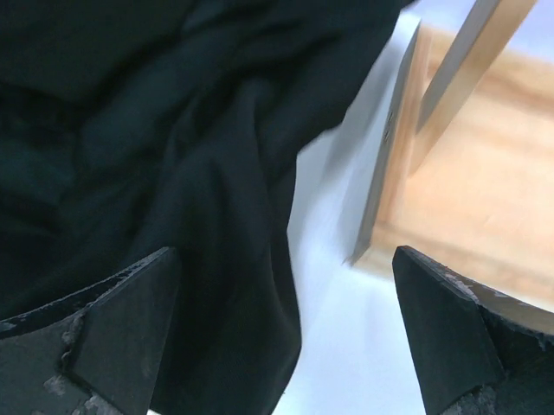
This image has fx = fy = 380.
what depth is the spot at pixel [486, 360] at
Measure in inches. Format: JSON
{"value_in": 3.1}

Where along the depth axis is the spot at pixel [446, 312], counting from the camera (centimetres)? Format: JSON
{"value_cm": 9.8}

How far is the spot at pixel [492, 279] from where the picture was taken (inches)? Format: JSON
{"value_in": 9.1}

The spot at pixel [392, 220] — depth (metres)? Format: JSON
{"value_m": 0.242}

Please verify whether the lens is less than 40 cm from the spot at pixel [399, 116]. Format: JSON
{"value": true}

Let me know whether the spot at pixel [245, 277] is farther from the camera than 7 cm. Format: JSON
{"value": true}

